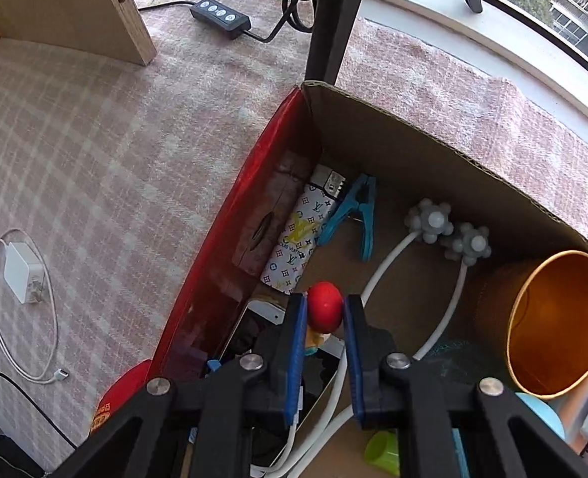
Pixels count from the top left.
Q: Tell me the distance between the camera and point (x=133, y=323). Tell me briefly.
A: Its depth is about 20.8 centimetres.
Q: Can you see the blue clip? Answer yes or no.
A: yes
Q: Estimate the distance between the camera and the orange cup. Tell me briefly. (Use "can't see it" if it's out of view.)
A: Looks like 12.3 centimetres.
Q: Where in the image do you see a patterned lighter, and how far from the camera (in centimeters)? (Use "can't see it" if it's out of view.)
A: (x=296, y=244), 17.9 centimetres
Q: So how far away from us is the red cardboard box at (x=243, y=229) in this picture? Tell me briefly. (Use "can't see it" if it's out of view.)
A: Estimated at 12.5 centimetres.
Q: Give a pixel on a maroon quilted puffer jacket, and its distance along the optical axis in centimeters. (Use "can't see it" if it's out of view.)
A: can't see it
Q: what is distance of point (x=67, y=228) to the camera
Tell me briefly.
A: I'd say 22.0 centimetres.
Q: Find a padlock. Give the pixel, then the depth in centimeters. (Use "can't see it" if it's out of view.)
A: can't see it
